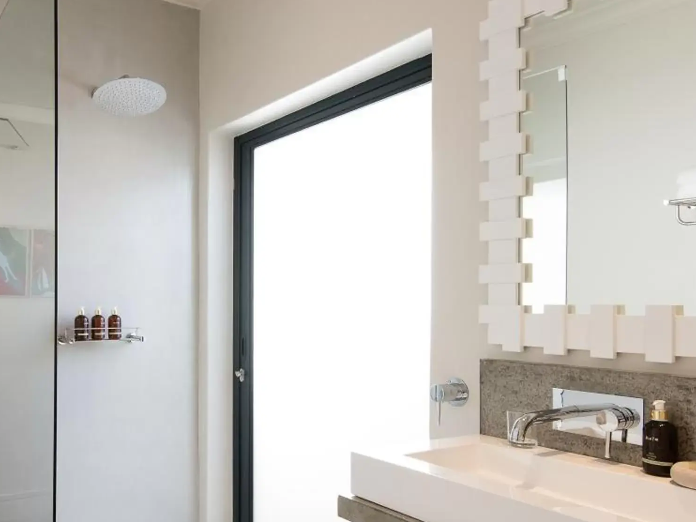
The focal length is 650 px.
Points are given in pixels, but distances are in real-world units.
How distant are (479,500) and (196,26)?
8.47 feet

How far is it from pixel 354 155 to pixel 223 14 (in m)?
1.00

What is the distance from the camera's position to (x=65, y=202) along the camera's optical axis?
8.52ft

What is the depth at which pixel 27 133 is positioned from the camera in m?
1.71

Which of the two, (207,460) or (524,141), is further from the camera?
(207,460)

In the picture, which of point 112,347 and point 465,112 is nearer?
point 465,112

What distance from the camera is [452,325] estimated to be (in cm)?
190

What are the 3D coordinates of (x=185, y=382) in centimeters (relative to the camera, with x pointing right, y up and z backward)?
(-75, -56, -290)

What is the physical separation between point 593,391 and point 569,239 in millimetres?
348

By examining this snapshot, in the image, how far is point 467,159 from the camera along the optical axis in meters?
1.88

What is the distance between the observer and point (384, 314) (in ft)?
7.63

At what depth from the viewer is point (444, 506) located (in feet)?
4.09

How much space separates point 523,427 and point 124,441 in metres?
1.87

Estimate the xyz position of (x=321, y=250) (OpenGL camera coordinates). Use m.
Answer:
(-0.12, 0.04, -2.62)

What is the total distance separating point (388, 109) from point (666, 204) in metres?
1.10

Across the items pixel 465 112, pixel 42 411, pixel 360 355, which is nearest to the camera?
pixel 42 411

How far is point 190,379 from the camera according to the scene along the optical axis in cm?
291

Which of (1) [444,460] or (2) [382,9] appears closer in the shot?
(1) [444,460]

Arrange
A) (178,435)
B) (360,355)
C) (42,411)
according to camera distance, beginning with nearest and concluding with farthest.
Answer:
(42,411)
(360,355)
(178,435)

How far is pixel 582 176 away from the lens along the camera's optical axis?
5.40 ft

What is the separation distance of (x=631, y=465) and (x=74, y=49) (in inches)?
97.8

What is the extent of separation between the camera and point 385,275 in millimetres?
2330

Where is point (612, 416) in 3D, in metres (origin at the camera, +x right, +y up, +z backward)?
(0.53, -0.33, -1.49)
